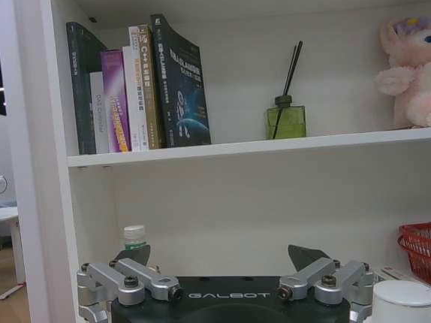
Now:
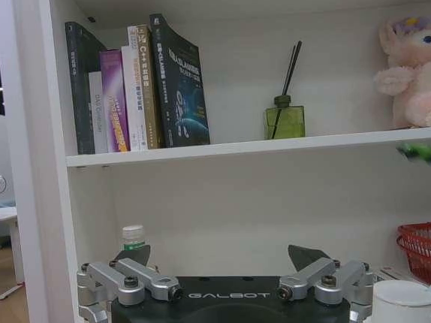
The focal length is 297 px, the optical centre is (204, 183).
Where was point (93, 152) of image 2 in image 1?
[94, 152]
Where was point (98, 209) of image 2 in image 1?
[99, 209]
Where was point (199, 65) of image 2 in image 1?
[200, 65]
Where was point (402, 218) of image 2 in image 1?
[403, 218]
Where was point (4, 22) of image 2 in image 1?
[5, 23]
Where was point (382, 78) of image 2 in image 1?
[383, 78]
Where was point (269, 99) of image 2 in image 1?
[270, 99]
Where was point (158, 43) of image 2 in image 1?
[159, 44]
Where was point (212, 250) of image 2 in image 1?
[212, 250]
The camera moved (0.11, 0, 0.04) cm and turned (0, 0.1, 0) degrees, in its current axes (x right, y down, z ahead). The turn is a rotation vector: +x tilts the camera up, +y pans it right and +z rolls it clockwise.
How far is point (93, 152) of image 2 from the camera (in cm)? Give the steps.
Same point in image 1: (94, 152)
Lens distortion: small
Corrected for the turn = (94, 152) rotated by (0, -0.1, 0) degrees = (93, 152)
Parallax in x = 93 - 93 = 0 px, too small to triangulate
Depth ≈ 58.9 cm
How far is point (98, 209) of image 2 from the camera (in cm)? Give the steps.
Same point in image 1: (99, 209)
Lens distortion: small
Corrected for the turn = (99, 209) rotated by (0, -0.1, 0) degrees = (98, 209)
Parallax in x = 98 - 98 = 0 px, too small to triangulate
Depth ≈ 64.9 cm
